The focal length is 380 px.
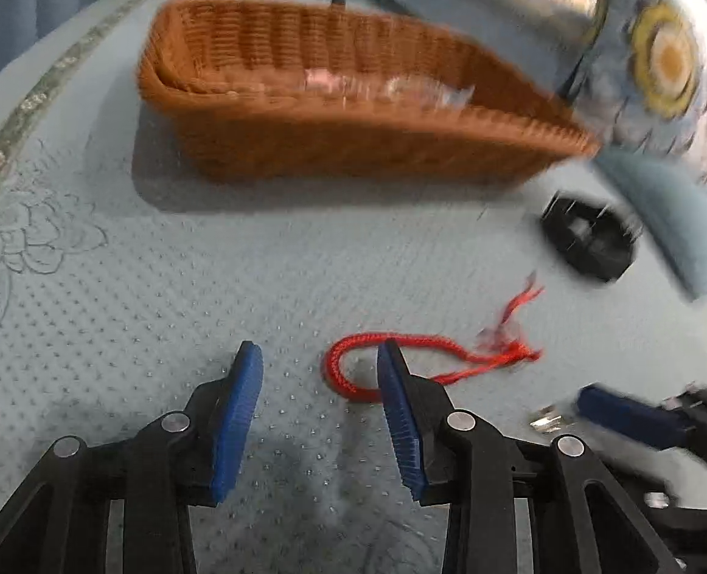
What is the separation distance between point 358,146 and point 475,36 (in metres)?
0.62

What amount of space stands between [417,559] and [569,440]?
0.217 ft

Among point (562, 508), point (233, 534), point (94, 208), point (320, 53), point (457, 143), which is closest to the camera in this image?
point (562, 508)

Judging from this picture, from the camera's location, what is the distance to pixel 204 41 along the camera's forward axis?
21.8cm

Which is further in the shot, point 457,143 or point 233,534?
point 457,143

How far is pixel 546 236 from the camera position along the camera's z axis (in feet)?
0.75

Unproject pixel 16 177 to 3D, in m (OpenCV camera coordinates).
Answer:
(-0.186, -0.058, 0.138)

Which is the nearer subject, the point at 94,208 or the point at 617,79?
the point at 94,208

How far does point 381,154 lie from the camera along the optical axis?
0.589 ft

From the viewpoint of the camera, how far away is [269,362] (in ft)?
0.41

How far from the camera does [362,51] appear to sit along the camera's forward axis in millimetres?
270

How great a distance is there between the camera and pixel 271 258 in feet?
0.50

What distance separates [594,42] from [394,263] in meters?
0.50

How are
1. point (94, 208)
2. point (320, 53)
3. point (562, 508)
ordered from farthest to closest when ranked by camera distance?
point (320, 53) → point (94, 208) → point (562, 508)

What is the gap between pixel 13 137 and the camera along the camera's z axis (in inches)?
6.12

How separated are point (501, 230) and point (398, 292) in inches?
3.72

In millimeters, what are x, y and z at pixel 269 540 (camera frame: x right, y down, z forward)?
(-23, 76, 90)

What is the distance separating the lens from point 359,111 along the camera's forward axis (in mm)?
131

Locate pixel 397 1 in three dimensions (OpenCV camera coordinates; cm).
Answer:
(13.3, -74.6, 77.4)

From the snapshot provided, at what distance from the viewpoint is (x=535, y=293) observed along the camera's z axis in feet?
0.62

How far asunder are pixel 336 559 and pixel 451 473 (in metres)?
0.06

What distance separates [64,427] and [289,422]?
0.252 feet

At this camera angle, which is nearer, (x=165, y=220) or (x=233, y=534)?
(x=233, y=534)
